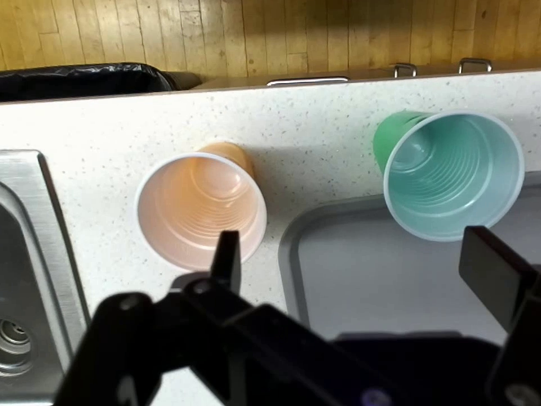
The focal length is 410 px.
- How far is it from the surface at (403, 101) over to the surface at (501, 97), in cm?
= 8.7
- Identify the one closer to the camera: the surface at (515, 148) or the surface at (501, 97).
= surface at (515, 148)
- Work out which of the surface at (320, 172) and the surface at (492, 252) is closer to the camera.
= surface at (492, 252)
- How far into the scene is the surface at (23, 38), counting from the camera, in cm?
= 119.0
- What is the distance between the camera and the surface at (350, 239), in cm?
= 41.2
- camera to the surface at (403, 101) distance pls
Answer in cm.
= 37.3
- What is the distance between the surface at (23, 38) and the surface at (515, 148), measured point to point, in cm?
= 133.8
